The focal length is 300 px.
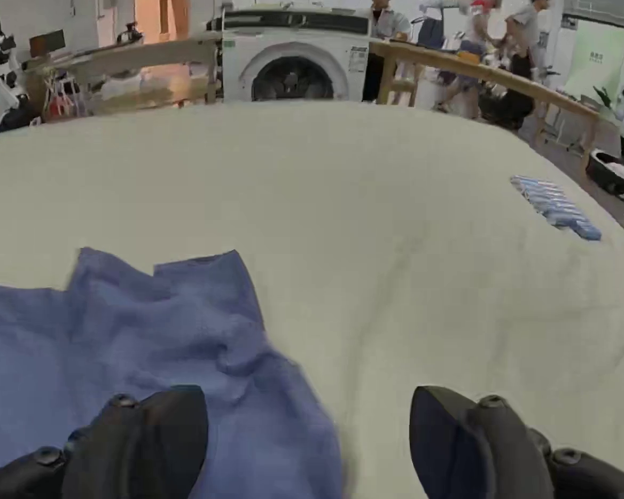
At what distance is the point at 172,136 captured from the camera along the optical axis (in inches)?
20.04

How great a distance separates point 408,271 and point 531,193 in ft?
1.143

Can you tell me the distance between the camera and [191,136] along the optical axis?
0.511 meters

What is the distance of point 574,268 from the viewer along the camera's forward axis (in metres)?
0.306

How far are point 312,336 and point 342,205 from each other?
0.183 metres

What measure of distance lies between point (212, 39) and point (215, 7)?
5.154m

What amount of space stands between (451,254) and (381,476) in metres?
0.231

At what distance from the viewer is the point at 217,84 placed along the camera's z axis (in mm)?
1461

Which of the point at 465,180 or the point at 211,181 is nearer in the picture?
the point at 211,181

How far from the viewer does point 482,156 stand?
553mm

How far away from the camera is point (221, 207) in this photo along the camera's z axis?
338 millimetres

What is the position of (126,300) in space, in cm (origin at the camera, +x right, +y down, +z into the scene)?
(-14.3, 3.9, 20.5)

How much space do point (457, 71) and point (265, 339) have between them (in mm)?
1457

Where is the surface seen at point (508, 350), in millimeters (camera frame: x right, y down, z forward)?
(168, 86, 215)

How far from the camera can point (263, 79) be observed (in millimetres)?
1151

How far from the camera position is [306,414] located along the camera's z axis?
15.6 cm

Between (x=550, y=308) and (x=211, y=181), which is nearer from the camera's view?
(x=550, y=308)

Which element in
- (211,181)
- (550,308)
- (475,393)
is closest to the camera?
(475,393)

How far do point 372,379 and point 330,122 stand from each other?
1.777 feet

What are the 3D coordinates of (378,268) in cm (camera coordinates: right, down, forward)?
(6.2, 1.7, 27.9)

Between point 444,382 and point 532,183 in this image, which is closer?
point 444,382

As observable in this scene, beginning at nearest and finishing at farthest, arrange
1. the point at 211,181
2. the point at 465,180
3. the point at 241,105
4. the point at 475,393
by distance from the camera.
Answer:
the point at 475,393, the point at 211,181, the point at 465,180, the point at 241,105

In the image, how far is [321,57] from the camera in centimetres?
109.0
